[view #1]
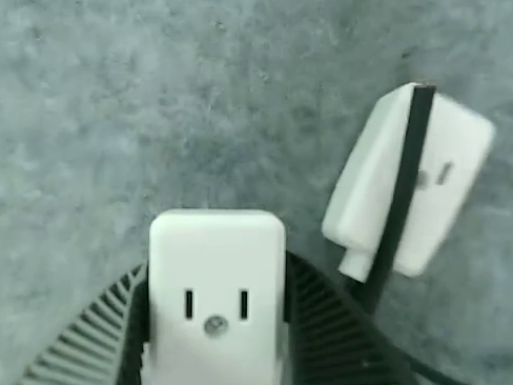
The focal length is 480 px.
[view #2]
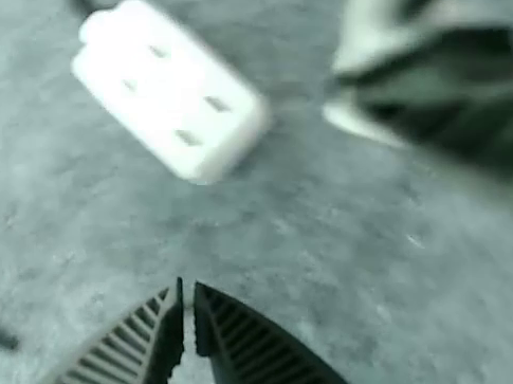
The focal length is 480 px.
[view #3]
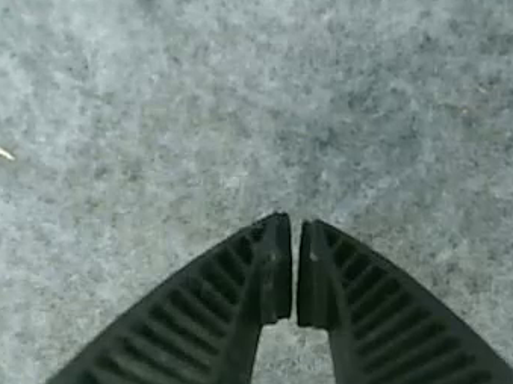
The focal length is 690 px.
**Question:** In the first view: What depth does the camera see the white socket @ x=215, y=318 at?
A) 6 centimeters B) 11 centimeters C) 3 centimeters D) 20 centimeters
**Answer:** B)

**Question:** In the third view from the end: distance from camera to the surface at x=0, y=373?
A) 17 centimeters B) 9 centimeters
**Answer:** A)

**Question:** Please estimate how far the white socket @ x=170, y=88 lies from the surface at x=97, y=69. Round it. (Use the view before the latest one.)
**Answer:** 2 centimeters

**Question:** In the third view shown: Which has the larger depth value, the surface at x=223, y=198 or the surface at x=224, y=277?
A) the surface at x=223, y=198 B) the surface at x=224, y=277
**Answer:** A)

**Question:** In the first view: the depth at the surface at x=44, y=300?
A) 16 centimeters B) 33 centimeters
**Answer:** A)

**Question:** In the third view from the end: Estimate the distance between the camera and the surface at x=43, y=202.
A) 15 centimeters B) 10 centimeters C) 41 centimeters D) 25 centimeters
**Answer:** A)

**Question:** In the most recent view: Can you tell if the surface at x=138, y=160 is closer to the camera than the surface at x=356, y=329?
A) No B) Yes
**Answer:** A)

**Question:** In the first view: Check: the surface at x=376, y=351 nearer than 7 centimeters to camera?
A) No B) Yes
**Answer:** A)

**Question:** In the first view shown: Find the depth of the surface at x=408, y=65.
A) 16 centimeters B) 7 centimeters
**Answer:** A)

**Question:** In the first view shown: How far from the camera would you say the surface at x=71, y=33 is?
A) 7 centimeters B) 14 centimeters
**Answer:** B)

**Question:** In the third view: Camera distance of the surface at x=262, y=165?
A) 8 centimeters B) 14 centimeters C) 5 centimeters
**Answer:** B)

